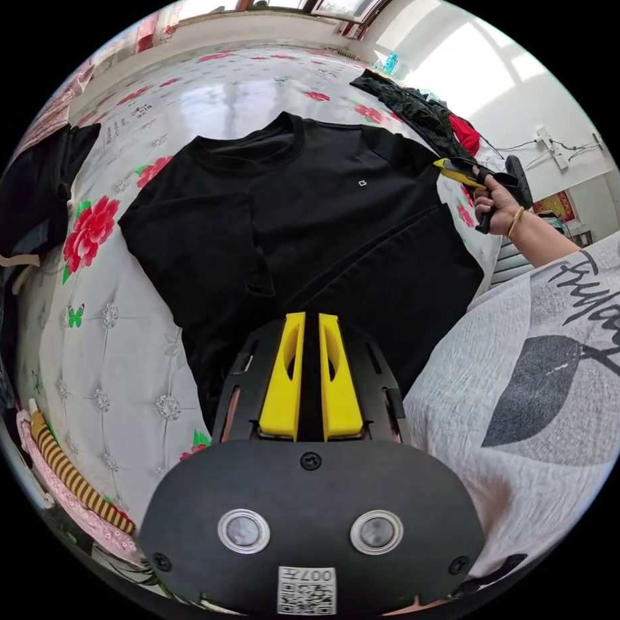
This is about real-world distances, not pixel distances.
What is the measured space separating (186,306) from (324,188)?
10.77 inches

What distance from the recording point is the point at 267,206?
0.25 metres

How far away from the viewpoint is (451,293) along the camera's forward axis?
0.32 metres

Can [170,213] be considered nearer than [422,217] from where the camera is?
Yes

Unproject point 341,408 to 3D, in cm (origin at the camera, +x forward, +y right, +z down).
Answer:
(6.6, 1.2, 3.8)

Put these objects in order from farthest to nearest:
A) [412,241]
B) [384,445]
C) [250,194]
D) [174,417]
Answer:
[412,241] → [250,194] → [174,417] → [384,445]

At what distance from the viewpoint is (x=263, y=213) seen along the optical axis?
9.63 inches

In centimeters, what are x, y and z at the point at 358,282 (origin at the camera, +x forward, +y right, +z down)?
(26.4, 6.9, -4.0)

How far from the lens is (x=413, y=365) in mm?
269

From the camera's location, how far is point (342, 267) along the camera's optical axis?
0.26 m

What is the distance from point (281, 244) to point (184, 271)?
5.13 inches

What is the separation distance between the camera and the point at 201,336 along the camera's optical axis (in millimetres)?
192

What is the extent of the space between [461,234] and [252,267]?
53.6cm

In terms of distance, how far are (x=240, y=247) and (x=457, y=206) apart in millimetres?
621

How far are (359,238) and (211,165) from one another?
0.28 metres

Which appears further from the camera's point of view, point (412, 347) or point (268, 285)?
point (412, 347)

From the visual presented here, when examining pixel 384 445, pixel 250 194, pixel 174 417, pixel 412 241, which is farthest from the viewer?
pixel 412 241

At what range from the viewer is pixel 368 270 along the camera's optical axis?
0.890ft

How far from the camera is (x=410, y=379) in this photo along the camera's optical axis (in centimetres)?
26.4

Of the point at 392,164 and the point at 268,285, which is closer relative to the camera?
the point at 268,285

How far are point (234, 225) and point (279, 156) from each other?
0.17 m

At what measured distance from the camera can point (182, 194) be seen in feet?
0.71

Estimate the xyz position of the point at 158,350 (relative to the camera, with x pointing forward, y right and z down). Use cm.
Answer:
(19.6, -19.9, 5.2)
